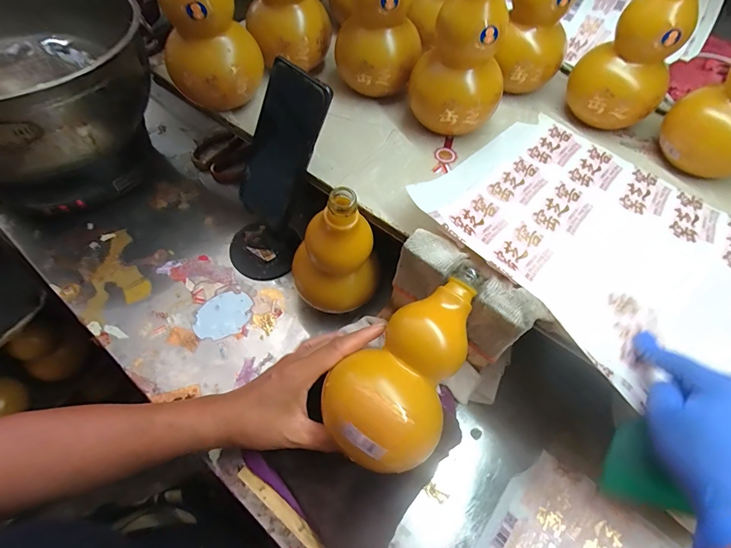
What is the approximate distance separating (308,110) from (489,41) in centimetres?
18.3

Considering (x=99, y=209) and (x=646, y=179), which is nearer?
(x=646, y=179)

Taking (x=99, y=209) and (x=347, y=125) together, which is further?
(x=99, y=209)

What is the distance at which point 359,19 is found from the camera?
1.395 feet

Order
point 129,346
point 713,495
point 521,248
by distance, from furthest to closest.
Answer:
point 129,346 → point 521,248 → point 713,495

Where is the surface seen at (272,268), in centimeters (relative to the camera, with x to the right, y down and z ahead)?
(-12.0, -0.7, 48.9)

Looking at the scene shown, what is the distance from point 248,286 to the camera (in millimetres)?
476

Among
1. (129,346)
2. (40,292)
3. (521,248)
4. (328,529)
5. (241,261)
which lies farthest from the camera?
(40,292)

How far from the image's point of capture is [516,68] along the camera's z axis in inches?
17.64

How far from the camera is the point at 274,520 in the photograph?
35.1 cm

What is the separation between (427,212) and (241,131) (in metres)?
0.246

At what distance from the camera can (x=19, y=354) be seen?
0.599 m

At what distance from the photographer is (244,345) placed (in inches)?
17.31

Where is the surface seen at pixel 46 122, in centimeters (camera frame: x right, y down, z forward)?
(-32.0, -15.2, 38.2)

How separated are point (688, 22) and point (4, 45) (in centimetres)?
75.6

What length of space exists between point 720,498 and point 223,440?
1.057ft

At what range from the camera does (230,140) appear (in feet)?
1.988

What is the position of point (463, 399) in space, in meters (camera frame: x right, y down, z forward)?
(0.103, 0.131, 0.397)

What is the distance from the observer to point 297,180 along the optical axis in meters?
0.418

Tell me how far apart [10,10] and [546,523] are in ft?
2.673

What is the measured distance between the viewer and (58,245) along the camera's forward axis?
48.5 centimetres

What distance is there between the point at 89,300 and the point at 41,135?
0.187 m

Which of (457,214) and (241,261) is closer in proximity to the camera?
(457,214)
